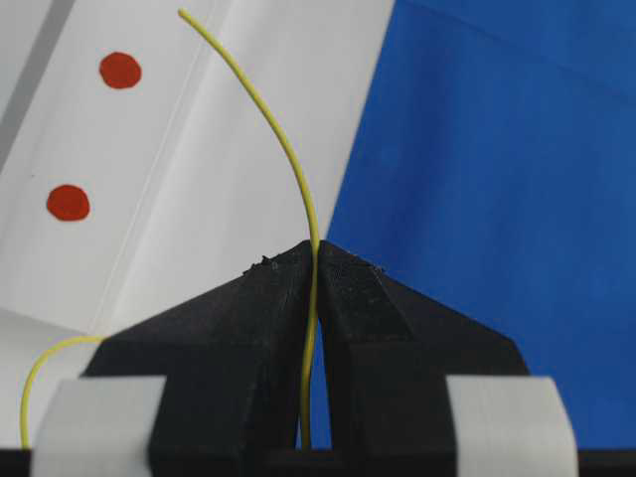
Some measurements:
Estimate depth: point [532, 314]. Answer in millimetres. 335 millimetres
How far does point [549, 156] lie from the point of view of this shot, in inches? 13.8 inches
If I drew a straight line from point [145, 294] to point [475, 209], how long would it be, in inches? 6.9 inches
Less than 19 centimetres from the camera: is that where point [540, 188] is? no
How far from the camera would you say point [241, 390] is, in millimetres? 68 millimetres
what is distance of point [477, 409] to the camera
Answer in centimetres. 6.7 centimetres
